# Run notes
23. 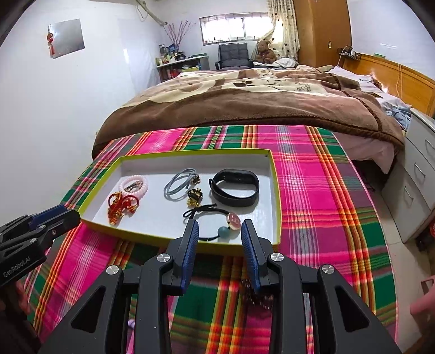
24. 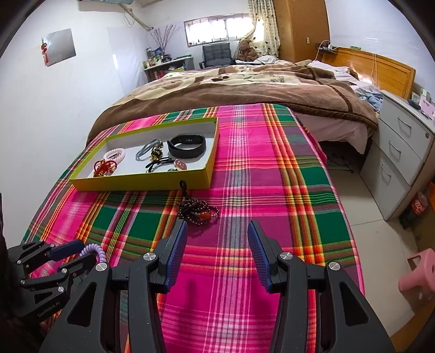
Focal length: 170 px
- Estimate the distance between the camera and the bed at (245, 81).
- 838 mm
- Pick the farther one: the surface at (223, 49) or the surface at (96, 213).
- the surface at (223, 49)
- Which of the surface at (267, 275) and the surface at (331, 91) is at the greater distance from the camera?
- the surface at (331, 91)
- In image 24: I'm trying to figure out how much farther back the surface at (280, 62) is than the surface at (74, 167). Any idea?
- 865 mm
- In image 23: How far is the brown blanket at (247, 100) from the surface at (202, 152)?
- 552 mm
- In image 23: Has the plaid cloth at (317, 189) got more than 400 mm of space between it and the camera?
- no
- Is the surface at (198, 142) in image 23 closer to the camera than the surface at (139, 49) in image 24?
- yes
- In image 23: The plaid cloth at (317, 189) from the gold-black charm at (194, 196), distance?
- 170 mm
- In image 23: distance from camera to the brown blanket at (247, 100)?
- 701 mm
